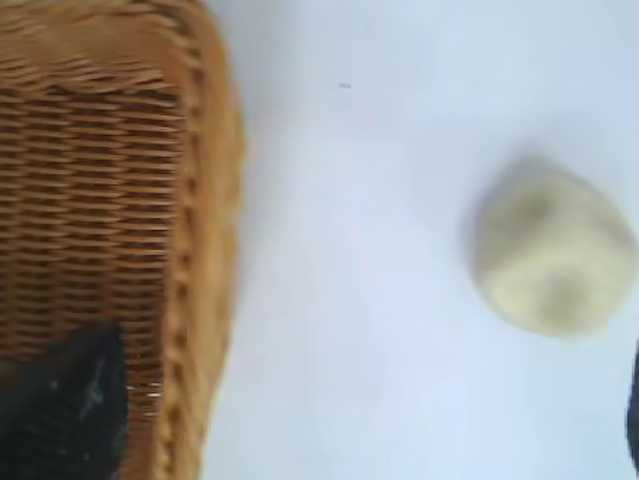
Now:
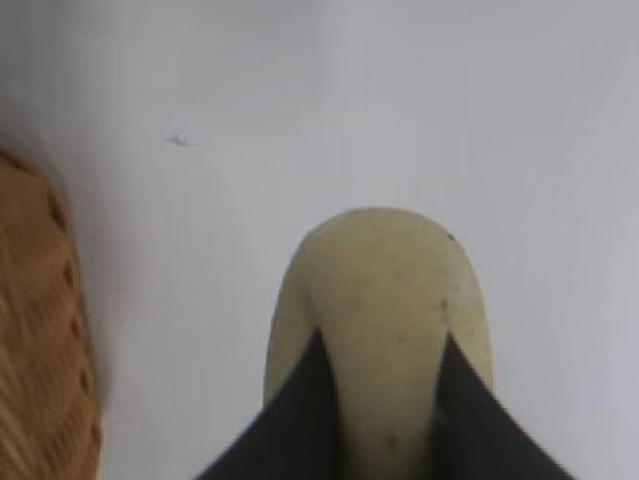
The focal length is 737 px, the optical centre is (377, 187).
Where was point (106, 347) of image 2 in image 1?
[251, 273]
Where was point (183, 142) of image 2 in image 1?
[347, 87]
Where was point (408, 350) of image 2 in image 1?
moved
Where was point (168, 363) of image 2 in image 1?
[305, 292]
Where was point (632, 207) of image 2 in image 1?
out of view
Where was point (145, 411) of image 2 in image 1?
[276, 340]
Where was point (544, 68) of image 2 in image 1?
out of view
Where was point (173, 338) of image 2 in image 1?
[312, 268]
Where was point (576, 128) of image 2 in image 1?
out of view
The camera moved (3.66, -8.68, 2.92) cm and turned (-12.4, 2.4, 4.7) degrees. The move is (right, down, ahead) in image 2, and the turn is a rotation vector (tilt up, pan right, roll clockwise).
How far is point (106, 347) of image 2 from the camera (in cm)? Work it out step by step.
In image 1: (251, 273)
Lens distortion: small
With the camera's turn undone = (251, 273) rotated by (12.4, -2.4, -4.7) degrees = (220, 124)
Shift in y = 124 − 347 = -223 px
Pixels from centre = 124 − 187 = -63 px
Depth = (focal length × move down − pixels from centre × move ahead) ÷ shift = (737 × (-8.68) − (-63) × 2.92) ÷ (-223) = (-6397.16 − (-183.96)) ÷ (-223) = -6213.2 ÷ (-223) = 27.9 cm
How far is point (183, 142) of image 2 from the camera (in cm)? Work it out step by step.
In image 1: (347, 87)
Lens distortion: small
With the camera's turn undone = (347, 87) rotated by (12.4, -2.4, -4.7) degrees = (298, -79)
Shift in y = -79 − 142 = -221 px
Pixels from centre = -79 − 187 = -266 px
Depth = (focal length × move down − pixels from centre × move ahead) ÷ shift = (737 × (-8.68) − (-266) × 2.92) ÷ (-221) = (-6397.16 − (-776.72)) ÷ (-221) = -5620.44 ÷ (-221) = 25.4 cm
